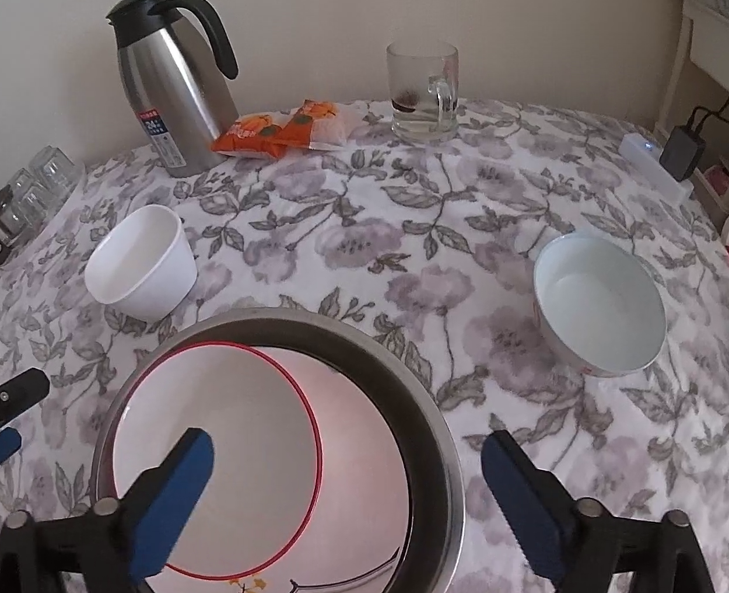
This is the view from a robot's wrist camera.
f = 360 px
From the lens, the spot at pixel (230, 314) is about 21.8 cm away.
In camera coordinates, the spot at pixel (481, 262) has a depth of 29.7 cm.
The spot at pixel (249, 239) lies at roughly 34.3 cm from the camera.
